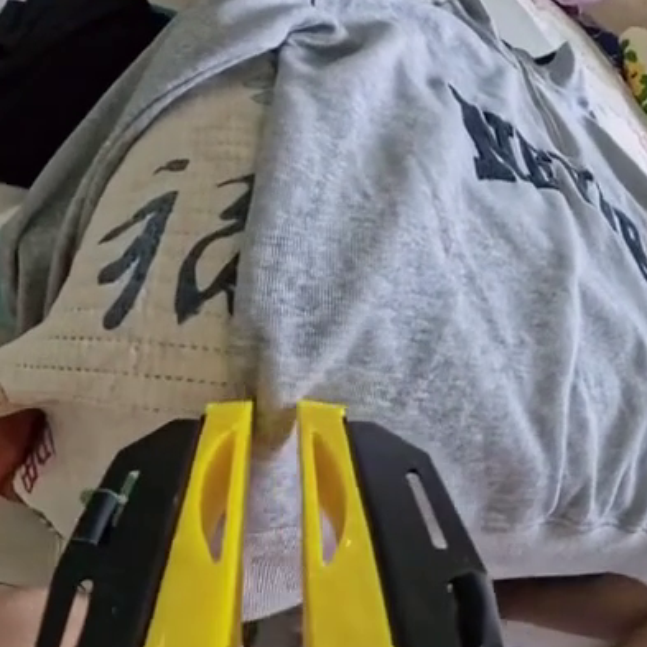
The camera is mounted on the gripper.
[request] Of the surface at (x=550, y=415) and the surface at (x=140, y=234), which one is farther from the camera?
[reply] The surface at (x=550, y=415).
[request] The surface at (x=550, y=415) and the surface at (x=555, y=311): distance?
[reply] 0.069 metres.
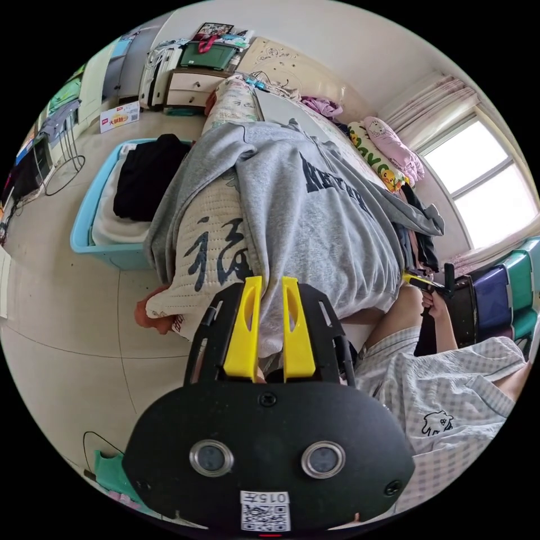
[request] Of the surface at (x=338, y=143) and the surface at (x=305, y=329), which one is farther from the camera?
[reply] The surface at (x=338, y=143).
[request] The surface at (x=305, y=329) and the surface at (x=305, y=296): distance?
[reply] 0.027 metres.
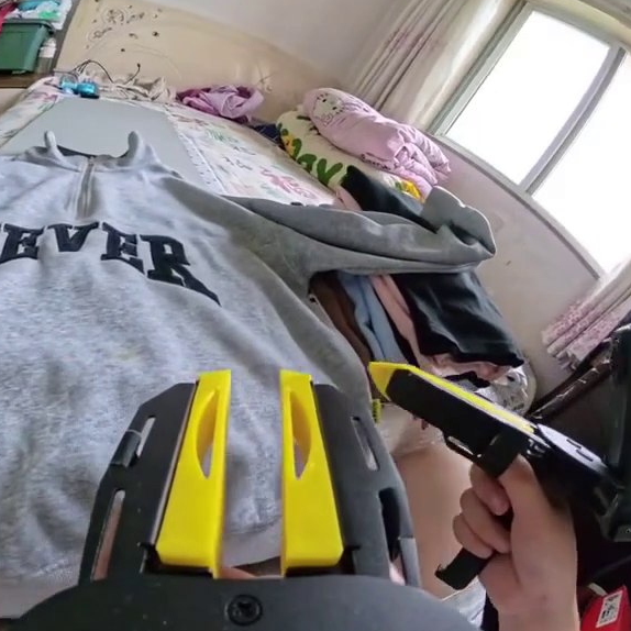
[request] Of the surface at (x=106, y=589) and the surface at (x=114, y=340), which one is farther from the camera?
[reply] The surface at (x=114, y=340).
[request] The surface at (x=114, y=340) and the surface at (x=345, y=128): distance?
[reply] 1.505 metres.
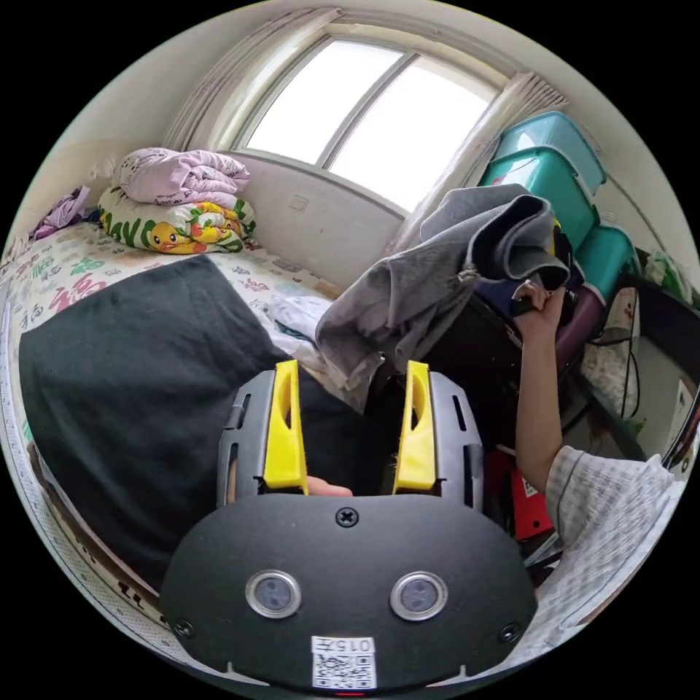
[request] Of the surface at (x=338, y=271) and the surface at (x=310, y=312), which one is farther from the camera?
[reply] The surface at (x=338, y=271).
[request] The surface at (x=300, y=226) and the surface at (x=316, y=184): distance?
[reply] 0.264 metres.
